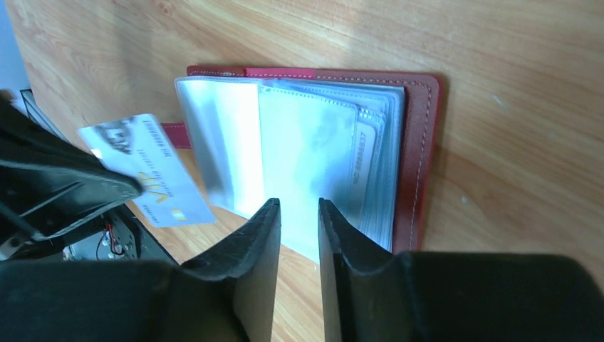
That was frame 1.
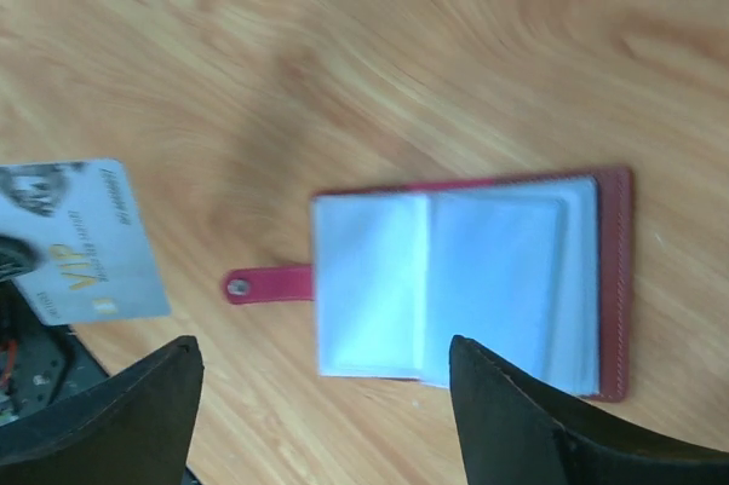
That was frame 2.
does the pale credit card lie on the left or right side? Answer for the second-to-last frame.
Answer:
Left
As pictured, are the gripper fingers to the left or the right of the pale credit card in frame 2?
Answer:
Right
